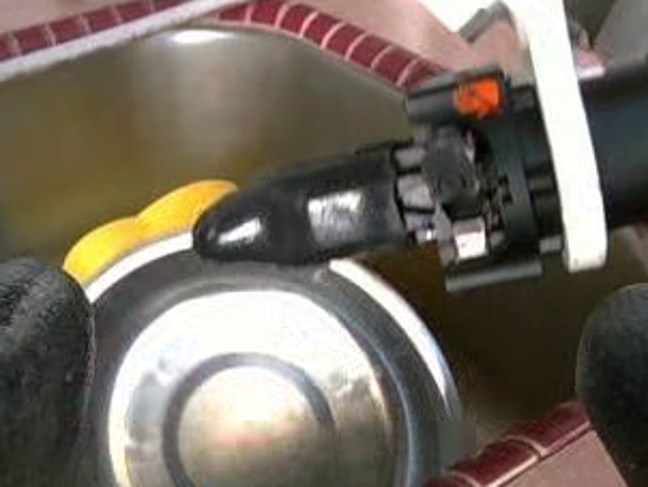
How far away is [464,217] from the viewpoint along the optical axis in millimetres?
247

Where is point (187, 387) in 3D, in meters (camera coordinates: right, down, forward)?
(-0.053, 0.056, 0.334)

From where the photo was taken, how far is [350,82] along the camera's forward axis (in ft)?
1.38

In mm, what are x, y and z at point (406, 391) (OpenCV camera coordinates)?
(28, 50, 295)

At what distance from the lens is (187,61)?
1.504 ft

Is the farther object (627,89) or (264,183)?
(264,183)

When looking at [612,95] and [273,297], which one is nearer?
[612,95]

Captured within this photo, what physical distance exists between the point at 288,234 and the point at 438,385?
0.07 m

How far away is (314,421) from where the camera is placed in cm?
32.4

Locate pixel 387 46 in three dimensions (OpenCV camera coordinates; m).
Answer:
(0.029, -0.094, 0.411)

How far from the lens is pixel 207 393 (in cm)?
33.4

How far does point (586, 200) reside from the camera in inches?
9.12

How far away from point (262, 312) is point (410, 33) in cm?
17.2

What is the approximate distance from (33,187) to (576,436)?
1.085ft

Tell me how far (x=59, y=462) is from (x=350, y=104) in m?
0.35

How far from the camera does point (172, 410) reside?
334 mm

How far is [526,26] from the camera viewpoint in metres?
0.22

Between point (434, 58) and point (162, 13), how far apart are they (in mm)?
144

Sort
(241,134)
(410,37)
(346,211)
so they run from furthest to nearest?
(241,134)
(410,37)
(346,211)

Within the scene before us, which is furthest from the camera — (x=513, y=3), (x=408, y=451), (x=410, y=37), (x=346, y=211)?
(x=410, y=37)

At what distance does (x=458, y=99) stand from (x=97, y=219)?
11.51 inches

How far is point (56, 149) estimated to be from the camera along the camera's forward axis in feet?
1.46
